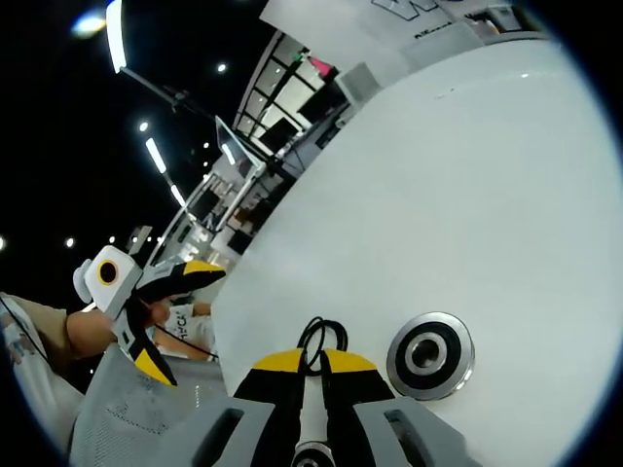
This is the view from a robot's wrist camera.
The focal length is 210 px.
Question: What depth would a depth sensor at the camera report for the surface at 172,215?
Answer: 155 inches.

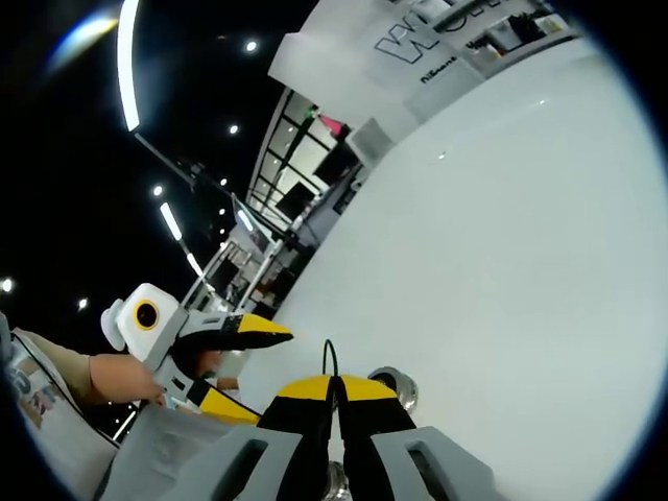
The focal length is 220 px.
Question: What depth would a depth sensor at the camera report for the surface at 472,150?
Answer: 11 inches.

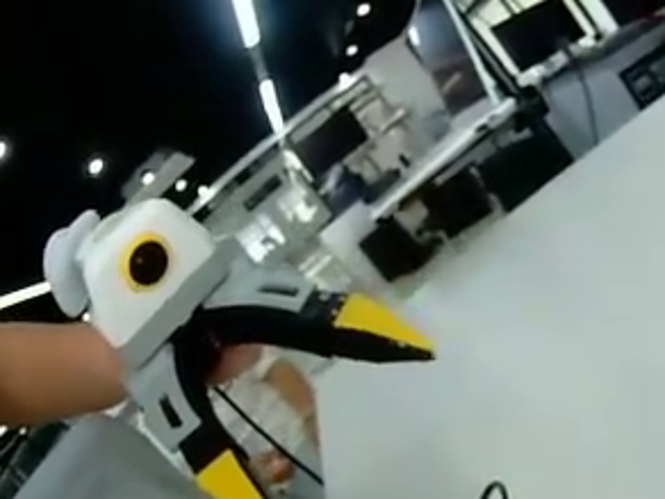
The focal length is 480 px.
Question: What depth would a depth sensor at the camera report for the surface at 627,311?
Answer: 10 inches.

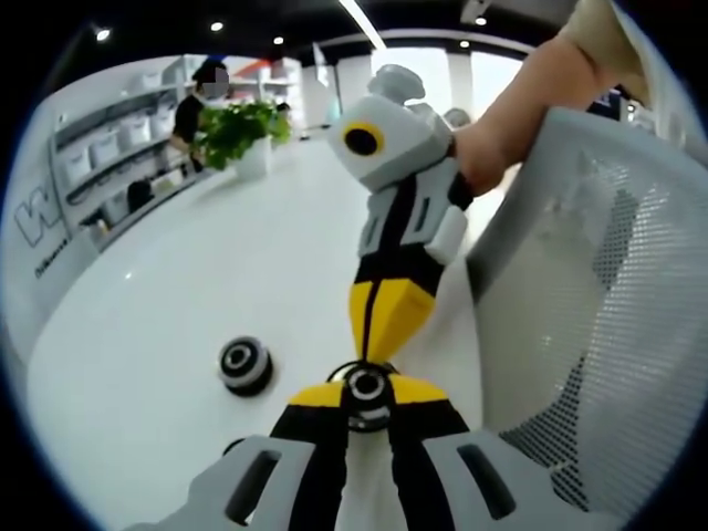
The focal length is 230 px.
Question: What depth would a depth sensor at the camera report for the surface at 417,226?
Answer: 5 inches.

